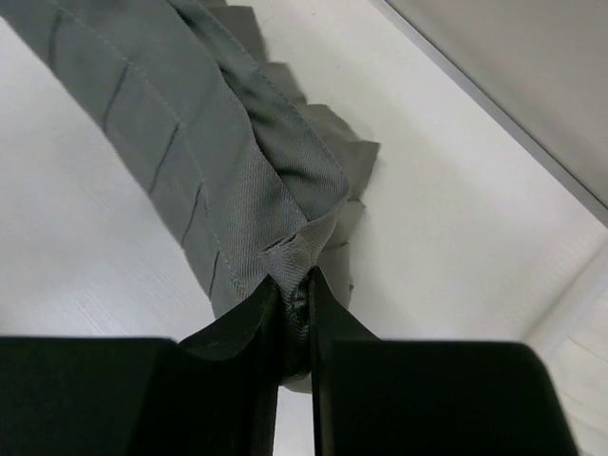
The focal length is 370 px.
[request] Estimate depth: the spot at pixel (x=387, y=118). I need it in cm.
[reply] About 49.4 centimeters
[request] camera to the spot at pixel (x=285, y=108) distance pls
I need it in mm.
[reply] About 177 millimeters
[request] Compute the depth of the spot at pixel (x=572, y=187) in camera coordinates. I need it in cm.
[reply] About 50.2 centimeters
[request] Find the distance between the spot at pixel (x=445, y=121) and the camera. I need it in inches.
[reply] About 19.7 inches
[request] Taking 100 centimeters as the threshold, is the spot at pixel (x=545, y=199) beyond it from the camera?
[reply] No
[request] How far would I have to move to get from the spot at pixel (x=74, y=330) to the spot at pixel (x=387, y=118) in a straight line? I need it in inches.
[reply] About 18.3 inches
